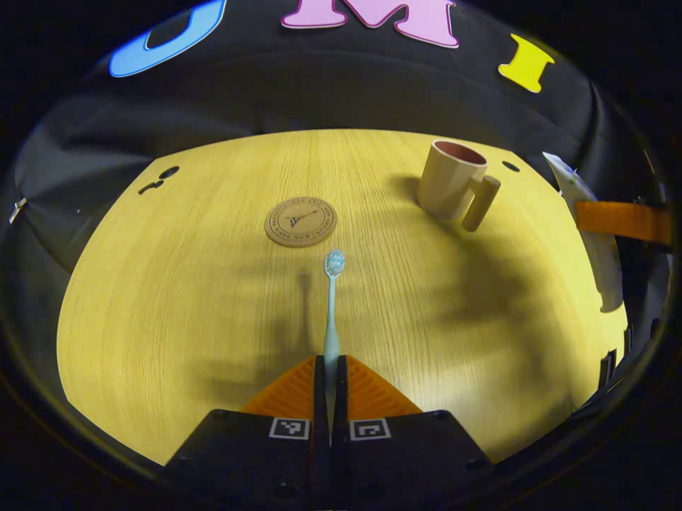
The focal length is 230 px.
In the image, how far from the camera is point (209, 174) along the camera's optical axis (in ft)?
1.14

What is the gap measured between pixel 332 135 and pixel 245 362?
1.653 feet

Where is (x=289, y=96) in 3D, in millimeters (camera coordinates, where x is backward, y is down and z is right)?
(-348, -369, -100)

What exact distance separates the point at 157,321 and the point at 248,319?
0.376 feet

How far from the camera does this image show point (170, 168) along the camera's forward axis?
0.38m

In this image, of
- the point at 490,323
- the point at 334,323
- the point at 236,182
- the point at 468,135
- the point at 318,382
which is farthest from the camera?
the point at 468,135

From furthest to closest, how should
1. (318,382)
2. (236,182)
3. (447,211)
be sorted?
(236,182) > (447,211) > (318,382)

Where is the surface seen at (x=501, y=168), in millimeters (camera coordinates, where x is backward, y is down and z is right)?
(-432, -252, 407)

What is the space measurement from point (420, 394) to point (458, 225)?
9.24 inches

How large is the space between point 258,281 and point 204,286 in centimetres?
6.3

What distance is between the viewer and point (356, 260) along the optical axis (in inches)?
9.33

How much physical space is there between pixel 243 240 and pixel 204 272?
6.4cm

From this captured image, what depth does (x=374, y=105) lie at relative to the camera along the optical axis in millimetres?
391

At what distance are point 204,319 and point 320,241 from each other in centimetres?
15.8

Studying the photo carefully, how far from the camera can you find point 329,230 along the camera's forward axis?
0.861 feet

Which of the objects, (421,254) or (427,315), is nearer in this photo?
(427,315)

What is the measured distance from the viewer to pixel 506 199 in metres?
0.33

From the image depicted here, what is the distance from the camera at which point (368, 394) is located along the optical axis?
90 millimetres

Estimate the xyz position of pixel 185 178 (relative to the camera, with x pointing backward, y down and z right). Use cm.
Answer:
(-34.5, -17.4, -30.1)

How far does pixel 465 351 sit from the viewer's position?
0.561ft

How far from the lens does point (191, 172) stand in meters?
0.36

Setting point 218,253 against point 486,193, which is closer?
point 486,193

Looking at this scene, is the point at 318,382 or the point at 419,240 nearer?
the point at 318,382
